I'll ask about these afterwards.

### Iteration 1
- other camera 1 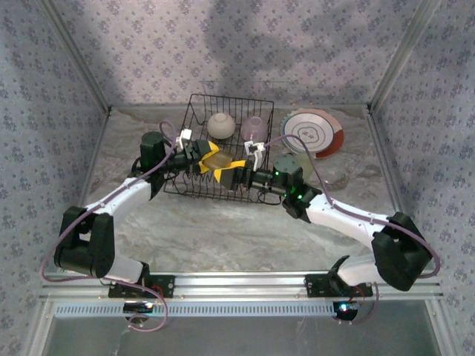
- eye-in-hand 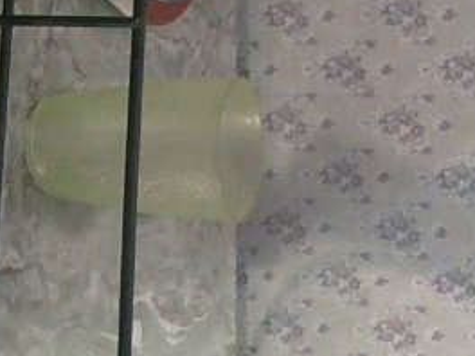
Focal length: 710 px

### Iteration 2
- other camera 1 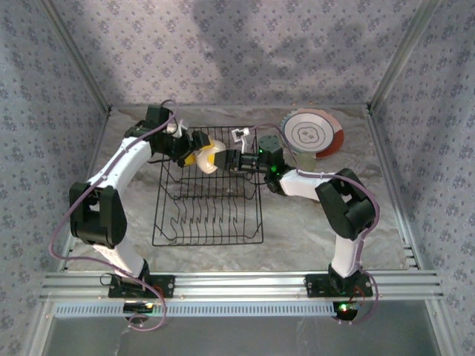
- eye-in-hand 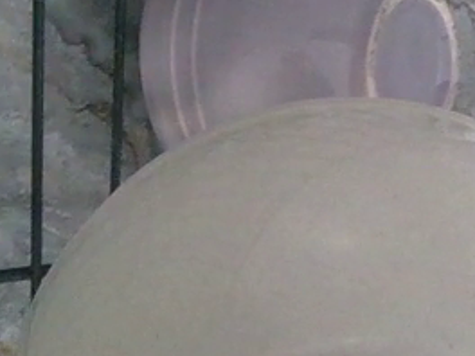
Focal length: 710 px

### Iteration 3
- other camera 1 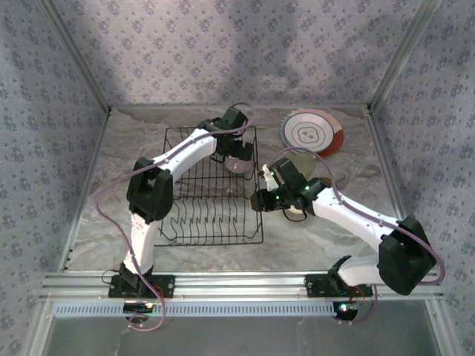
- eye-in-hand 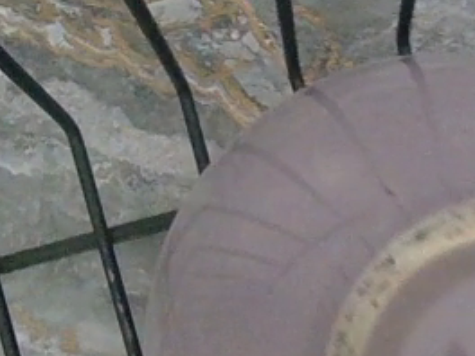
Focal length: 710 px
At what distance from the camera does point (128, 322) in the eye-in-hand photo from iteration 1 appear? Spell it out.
twenty-seven centimetres

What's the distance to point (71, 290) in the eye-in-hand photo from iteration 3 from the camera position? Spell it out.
eighteen centimetres

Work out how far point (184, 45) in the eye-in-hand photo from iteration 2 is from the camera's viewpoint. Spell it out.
twenty-one centimetres

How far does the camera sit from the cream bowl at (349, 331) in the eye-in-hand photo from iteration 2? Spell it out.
seven centimetres

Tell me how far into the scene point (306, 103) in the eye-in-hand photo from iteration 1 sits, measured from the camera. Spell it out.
seventy-nine centimetres

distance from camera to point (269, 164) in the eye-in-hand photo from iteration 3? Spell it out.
eleven centimetres

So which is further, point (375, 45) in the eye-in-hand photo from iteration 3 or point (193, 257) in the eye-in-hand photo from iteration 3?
point (375, 45) in the eye-in-hand photo from iteration 3

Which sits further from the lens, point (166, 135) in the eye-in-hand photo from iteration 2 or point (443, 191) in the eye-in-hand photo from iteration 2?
point (166, 135) in the eye-in-hand photo from iteration 2

